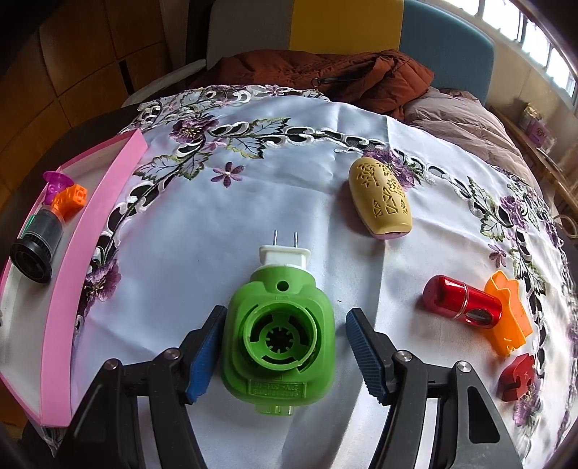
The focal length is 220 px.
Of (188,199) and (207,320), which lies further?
(188,199)

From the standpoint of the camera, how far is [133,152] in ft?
0.584

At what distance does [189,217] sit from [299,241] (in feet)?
0.270

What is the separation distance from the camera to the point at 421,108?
0.355 meters

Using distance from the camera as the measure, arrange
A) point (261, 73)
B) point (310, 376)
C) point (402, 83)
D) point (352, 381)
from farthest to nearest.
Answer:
point (261, 73) > point (402, 83) > point (352, 381) > point (310, 376)

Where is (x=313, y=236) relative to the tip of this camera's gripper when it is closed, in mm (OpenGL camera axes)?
(16, 47, -17)

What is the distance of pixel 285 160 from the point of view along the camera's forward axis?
18.3 centimetres

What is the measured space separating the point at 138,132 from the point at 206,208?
0.148 metres

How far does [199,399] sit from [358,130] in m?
0.284

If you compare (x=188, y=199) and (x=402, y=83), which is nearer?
(x=188, y=199)

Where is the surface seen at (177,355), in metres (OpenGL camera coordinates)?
(-0.042, -0.040, -0.071)

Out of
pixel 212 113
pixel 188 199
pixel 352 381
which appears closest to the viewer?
pixel 352 381

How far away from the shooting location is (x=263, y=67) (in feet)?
1.441

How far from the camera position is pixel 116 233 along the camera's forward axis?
151 millimetres

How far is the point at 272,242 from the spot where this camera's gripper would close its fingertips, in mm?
46

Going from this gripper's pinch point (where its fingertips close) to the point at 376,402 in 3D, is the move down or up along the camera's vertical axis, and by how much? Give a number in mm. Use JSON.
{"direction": "down", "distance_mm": 46}

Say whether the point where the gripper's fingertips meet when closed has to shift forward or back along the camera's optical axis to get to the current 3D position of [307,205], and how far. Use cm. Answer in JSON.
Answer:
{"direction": "forward", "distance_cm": 3.0}

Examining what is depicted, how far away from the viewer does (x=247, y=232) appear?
0.476 feet

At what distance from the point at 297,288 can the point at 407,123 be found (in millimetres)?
484

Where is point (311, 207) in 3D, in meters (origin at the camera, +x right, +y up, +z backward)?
(0.018, 0.032, -0.158)

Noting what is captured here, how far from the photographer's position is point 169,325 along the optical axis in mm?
112

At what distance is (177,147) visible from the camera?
0.204m

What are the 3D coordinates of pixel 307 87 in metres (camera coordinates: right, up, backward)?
(0.045, 0.372, -0.398)

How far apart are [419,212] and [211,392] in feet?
0.650

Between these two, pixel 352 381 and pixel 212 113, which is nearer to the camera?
pixel 352 381

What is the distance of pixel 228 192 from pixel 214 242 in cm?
4.5

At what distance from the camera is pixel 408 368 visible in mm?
64
